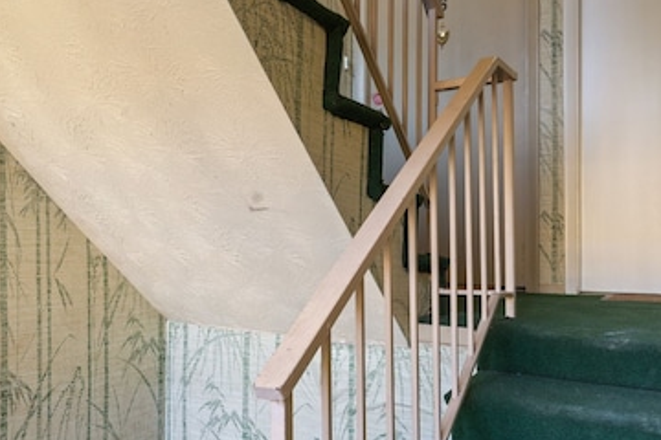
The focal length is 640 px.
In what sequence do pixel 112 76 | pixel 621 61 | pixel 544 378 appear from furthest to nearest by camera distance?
pixel 621 61
pixel 544 378
pixel 112 76

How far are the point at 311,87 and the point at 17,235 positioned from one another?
1045 millimetres

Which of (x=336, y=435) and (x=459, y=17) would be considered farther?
(x=459, y=17)

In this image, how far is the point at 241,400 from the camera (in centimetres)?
240

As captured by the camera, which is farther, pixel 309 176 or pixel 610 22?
pixel 610 22

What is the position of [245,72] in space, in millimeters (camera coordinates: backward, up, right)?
(-1374, 319, -187)

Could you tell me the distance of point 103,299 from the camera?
2202 mm

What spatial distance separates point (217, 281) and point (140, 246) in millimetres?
280

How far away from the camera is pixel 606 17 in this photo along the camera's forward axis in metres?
2.92

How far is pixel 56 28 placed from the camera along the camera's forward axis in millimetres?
1402

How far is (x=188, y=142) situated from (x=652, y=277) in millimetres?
2162

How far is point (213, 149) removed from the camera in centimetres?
157

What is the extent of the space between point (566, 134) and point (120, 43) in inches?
84.7

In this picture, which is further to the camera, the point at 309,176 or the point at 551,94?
the point at 551,94

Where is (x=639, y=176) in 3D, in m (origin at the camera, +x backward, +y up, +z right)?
(-2.87, 0.18, 1.29)

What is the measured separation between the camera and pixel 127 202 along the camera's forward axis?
1857 millimetres

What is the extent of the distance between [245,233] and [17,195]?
73 centimetres

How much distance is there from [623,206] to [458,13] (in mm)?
1166

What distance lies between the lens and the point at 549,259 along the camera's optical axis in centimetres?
297

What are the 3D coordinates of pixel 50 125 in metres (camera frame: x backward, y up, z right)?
(-1.68, 0.26, -0.77)

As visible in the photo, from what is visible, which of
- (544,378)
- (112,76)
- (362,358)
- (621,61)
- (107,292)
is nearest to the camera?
(362,358)

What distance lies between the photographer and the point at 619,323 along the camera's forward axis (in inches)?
81.9

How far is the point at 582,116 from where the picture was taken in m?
2.94
